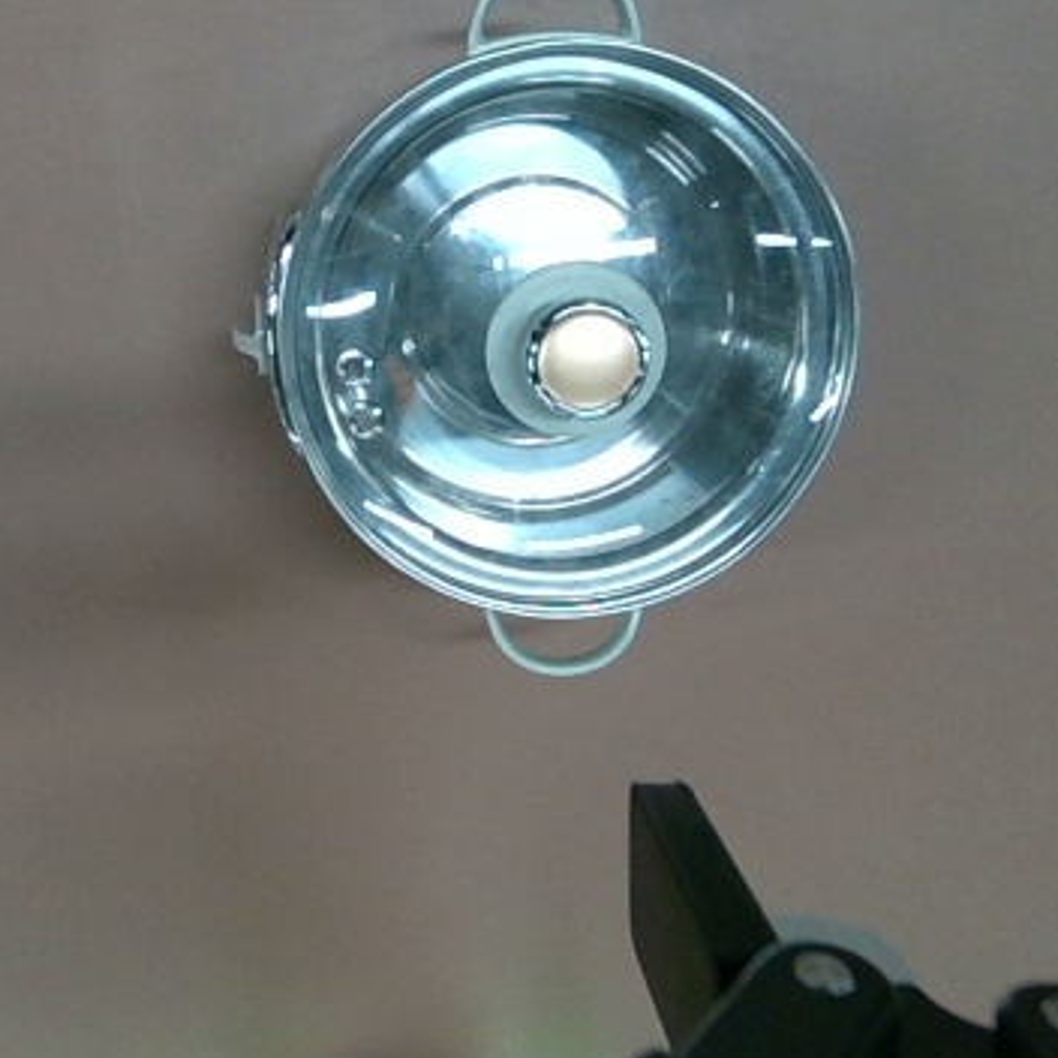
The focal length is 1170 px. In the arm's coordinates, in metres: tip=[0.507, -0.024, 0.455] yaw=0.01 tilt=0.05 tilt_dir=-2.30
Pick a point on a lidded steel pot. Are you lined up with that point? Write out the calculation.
Lidded steel pot: pixel (578, 368)
Spot straight below the gripper: (356, 410)
Offset right in the picture ≈ 0.084 m
Offset up in the picture ≈ 0.023 m
Picture right, in the arm's axes = (cos(yaw), sin(yaw)) = (cos(0.01), sin(0.01)) = (1.000, 0.010)
Picture up, in the arm's axes = (-sin(yaw), cos(yaw)) = (-0.010, 1.000)
Move = offset right × picture right + offset up × picture up = 0.084 × (1.000, 0.010) + 0.023 × (-0.010, 1.000) = (0.084, 0.024) m
Goal = tip + move = (0.507, -0.024) + (0.084, 0.024) = (0.591, 0.000) m
Length of the move = √(0.084² + 0.024²) = 0.087 m
Lined up (within 0.02 m)? 0.087 ≥ 0.02, so no
